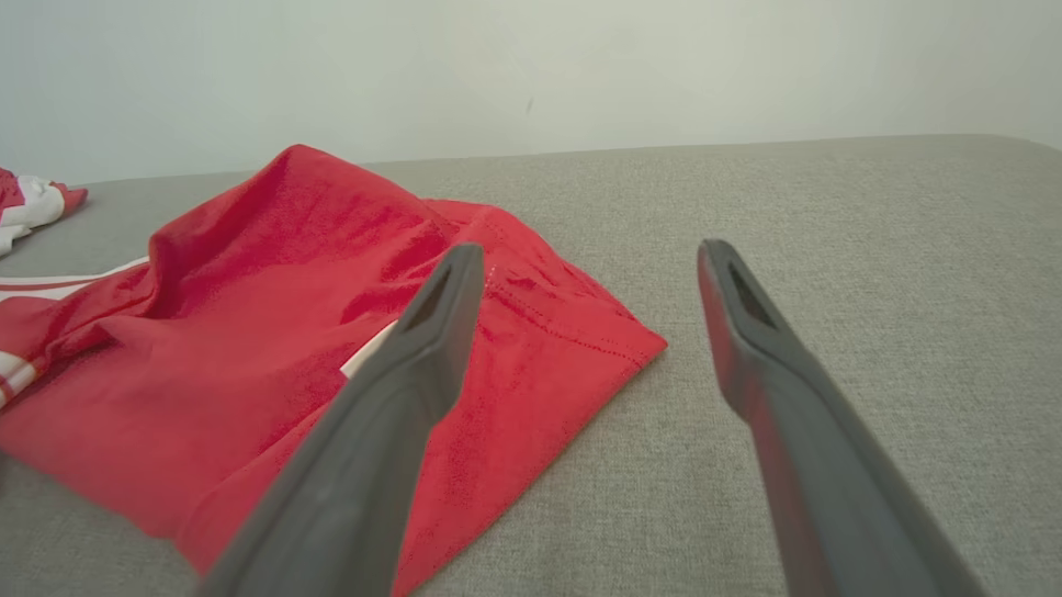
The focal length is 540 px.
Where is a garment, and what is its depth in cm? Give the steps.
Position in the image: (201, 340)
Endpoints: (177, 543), (373, 175)
Size in pixels = sqrt((373 - 177)**2 + (543 - 175)**2) = 417 px
Actual size ~ 18.7 cm
Depth = focal length * actual size / size in pixels = 540 * 18.7 / 417 = 24.2 cm
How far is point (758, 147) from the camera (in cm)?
47.0
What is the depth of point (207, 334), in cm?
23.1
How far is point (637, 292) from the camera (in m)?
0.282
